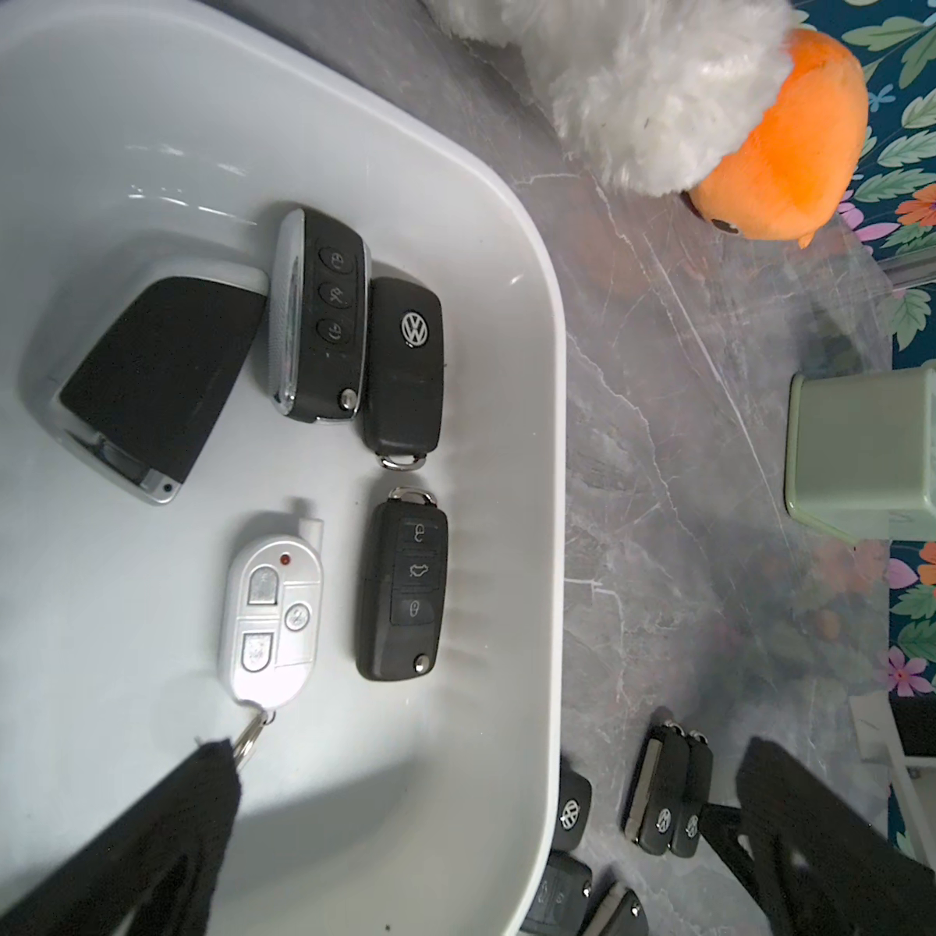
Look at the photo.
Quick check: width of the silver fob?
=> That'd be about 29 mm.
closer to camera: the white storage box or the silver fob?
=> The white storage box, I think.
